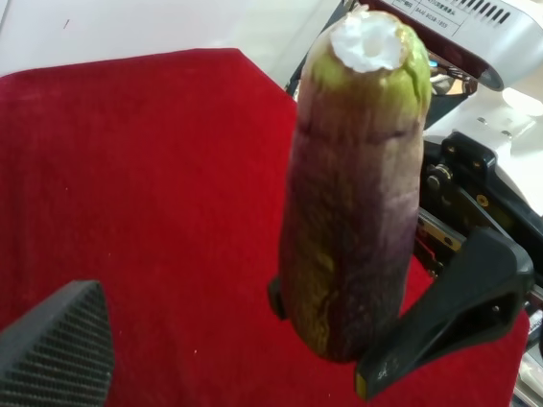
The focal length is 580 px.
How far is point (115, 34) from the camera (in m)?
0.68
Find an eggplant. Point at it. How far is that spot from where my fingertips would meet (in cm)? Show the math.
Where the fingertips would meet: at (328, 313), depth ≈ 12.0 cm
Eggplant: at (352, 180), depth ≈ 15.3 cm
Ahead = object depth - fingertip depth = 15.3 - 12.0 = 3.3 cm
Right of the fingertips ≈ 0.7 cm
Down from the fingertips ≈ -2.7 cm
Straight-line distance = √(ahead² + right² + down²) = √(3.3² + 0.7² + (-2.7)²) = 4.3 cm
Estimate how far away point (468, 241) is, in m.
0.22
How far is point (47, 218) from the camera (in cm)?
48.2
